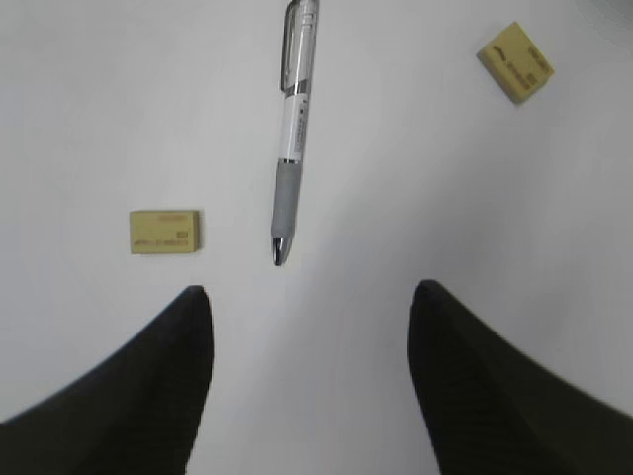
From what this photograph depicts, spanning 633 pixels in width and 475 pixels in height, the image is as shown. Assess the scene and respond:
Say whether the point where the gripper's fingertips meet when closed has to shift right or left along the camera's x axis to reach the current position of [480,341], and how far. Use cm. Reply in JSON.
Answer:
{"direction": "right", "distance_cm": 3.1}

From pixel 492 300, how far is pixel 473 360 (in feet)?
0.623

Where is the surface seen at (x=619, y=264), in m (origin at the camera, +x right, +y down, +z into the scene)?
(0.159, 0.024, 0.259)

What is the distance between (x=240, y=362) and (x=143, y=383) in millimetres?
194

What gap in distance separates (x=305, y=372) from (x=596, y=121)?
0.202 m

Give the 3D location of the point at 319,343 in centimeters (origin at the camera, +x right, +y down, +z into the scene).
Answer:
(0.1, 6.8, 26.3)

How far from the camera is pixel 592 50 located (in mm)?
249

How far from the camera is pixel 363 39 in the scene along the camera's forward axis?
248 millimetres

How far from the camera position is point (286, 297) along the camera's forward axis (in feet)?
0.853

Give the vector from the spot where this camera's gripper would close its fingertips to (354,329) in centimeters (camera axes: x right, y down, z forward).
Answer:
(2.1, 3.4, 14.1)

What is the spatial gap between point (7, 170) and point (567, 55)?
0.293m

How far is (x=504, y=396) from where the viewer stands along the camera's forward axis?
73 millimetres

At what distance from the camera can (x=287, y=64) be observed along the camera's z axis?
0.244 meters

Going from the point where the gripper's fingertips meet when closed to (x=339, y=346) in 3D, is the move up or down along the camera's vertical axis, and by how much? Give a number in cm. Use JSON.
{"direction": "down", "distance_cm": 4.4}

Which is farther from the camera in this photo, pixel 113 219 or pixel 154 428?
pixel 113 219

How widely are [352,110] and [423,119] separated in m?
0.037

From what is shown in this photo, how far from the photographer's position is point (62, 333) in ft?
0.856

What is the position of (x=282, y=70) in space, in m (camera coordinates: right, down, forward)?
(-0.018, -0.075, 0.246)

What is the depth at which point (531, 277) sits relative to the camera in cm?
25.9

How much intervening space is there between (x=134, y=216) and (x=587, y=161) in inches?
9.24

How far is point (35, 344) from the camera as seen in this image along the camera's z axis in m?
0.261

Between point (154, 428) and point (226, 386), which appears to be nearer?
point (154, 428)

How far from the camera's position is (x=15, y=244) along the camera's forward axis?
256 millimetres

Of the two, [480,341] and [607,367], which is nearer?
[480,341]

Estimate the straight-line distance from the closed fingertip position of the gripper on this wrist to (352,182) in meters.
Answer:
0.142
